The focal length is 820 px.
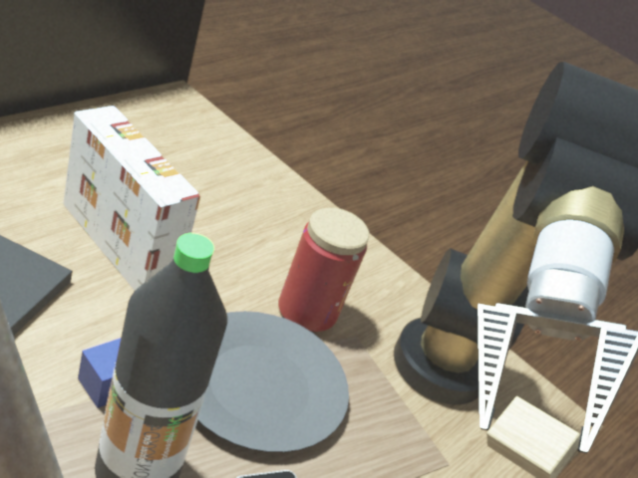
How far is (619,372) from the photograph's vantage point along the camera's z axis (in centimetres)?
64.9

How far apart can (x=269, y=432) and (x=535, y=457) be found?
0.395 metres

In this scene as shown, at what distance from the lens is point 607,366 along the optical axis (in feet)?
2.130

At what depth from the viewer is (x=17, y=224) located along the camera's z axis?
108.5 cm

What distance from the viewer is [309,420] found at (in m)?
0.958

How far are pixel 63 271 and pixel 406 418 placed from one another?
461mm

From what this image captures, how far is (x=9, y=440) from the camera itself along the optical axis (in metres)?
0.414

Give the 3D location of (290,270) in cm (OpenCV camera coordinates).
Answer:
(-3.7, 4.1, 106.5)

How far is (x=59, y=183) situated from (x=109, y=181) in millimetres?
179

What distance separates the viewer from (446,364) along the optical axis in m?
1.051

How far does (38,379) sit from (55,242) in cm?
23.3

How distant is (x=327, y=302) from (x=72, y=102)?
588 mm

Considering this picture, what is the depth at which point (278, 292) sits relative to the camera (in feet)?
3.711

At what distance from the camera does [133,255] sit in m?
1.033

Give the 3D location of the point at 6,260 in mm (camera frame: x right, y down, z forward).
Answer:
(-381, 26, 1002)

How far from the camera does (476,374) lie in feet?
3.495

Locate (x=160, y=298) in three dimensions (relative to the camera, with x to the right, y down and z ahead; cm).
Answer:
(-13.1, 4.9, 67.9)

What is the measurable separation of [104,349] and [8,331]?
0.525 metres
